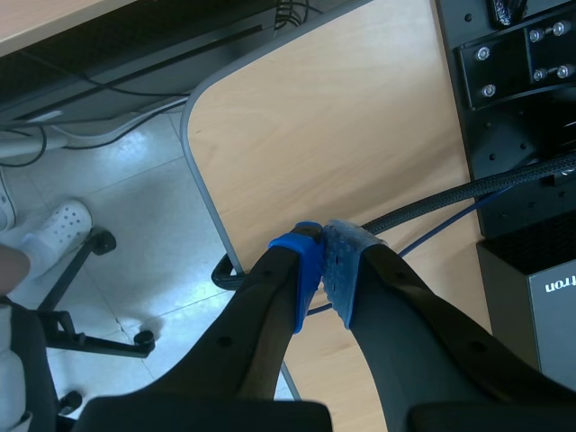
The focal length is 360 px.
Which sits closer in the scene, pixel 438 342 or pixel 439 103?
pixel 438 342

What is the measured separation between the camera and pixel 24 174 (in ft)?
3.149

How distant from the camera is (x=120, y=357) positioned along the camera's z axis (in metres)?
1.155

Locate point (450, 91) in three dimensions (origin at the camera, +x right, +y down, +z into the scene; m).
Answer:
(0.141, -0.116, 0.310)

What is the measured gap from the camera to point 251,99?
0.988 ft

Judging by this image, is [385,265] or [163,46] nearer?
[385,265]

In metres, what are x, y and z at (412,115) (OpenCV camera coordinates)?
(0.108, -0.096, 0.315)

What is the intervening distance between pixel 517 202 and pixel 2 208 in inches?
46.69

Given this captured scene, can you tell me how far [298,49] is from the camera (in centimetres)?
29.1

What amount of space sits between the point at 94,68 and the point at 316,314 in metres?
0.404

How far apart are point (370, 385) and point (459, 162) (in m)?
0.263

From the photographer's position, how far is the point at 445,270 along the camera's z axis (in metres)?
0.364

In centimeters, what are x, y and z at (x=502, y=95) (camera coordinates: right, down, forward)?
(18.1, -10.9, 29.9)

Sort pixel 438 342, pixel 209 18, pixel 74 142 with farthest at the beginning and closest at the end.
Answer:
pixel 74 142 → pixel 209 18 → pixel 438 342

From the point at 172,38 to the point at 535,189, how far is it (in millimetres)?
441

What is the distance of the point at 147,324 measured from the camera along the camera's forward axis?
1.124 metres

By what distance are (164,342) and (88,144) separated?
25.55 inches

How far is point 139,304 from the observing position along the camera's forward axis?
3.608 ft

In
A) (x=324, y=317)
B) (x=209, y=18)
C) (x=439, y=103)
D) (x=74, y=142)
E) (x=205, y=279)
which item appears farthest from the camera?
(x=205, y=279)

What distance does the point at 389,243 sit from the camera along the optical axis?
1.150 ft

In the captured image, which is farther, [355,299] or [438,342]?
[355,299]

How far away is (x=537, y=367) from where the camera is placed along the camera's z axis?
12.60 inches

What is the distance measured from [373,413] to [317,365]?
10.1 centimetres
